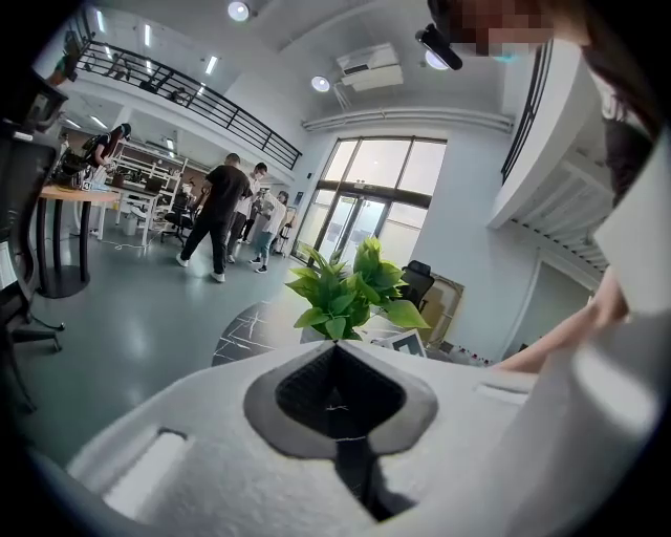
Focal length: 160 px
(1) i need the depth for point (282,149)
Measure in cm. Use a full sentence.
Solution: Along the camera's viewing axis, point (282,149) is 464.5 cm out.
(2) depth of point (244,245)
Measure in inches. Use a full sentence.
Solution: The distance between the lens and point (244,245) is 162.8 in.
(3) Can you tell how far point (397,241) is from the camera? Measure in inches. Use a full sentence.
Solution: The depth of point (397,241) is 138.2 in.
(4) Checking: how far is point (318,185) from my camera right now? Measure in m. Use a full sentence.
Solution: Along the camera's viewing axis, point (318,185) is 4.995 m out.
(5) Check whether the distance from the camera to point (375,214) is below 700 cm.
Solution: yes
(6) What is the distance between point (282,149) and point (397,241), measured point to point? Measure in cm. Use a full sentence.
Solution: The distance from point (282,149) to point (397,241) is 493.3 cm.
